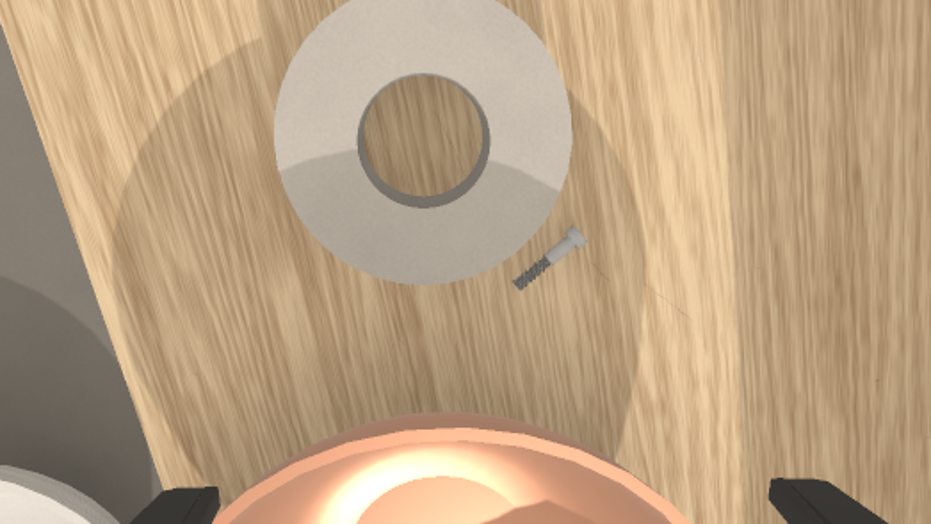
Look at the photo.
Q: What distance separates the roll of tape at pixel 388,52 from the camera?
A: Roughly 5.7 inches
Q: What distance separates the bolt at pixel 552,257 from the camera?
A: Roughly 6.8 inches
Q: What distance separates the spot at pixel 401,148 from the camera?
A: Roughly 6.7 inches
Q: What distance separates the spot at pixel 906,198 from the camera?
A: Roughly 6.9 inches
